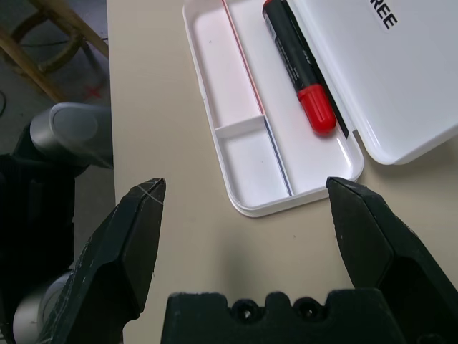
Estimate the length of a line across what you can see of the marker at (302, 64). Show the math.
Physical size ~ 1.6 cm
Endpoints: (288, 71), (310, 61)
Size in pixels = sqrt((310 - 288)**2 + (71 - 61)**2) = 24 px
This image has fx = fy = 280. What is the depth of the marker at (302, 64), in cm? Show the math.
Depth = focal length * physical size / size in pixels = 280 * 1.6 / 24 = 18.7 cm
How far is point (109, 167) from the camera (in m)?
0.436
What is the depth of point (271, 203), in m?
0.172
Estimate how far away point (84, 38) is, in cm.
102.5
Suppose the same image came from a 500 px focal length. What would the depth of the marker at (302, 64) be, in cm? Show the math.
Depth = focal length * physical size / size in pixels = 500 * 1.6 / 24 = 33.3 cm
